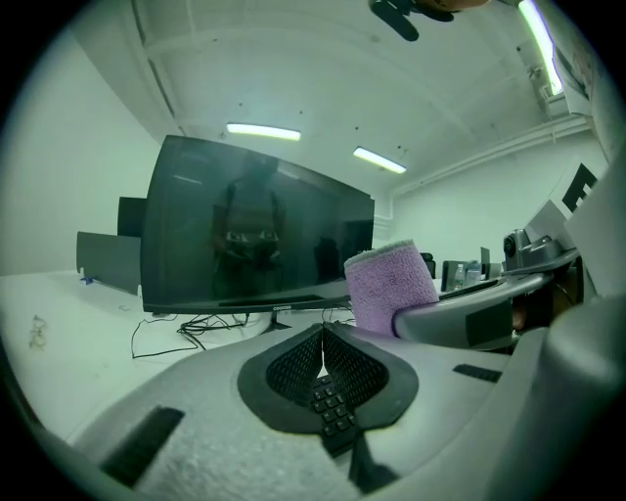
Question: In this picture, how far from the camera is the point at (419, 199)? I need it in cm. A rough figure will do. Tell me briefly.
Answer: Approximately 314 centimeters.

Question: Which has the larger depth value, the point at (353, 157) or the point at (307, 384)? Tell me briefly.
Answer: The point at (353, 157).

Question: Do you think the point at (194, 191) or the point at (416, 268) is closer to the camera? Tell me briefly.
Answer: Pretty sure it's the point at (416, 268).

